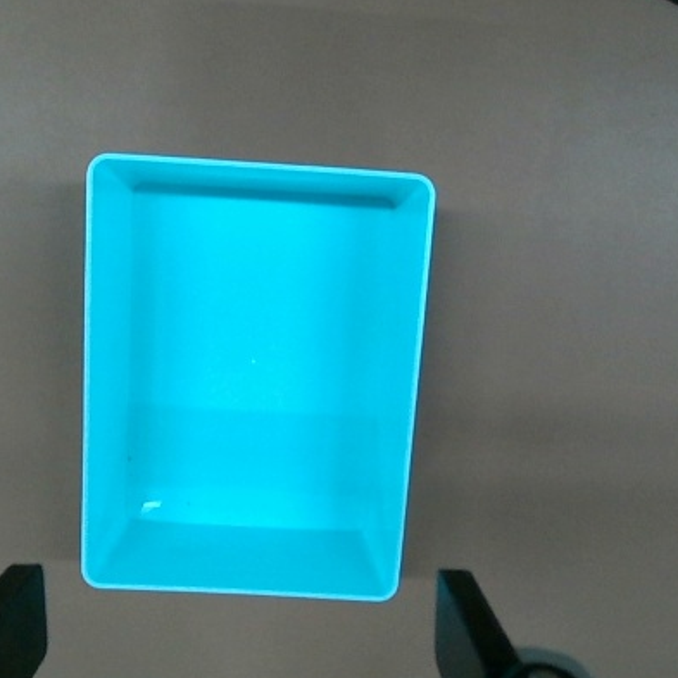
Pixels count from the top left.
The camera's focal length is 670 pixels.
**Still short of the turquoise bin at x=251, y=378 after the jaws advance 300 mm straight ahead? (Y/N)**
Y

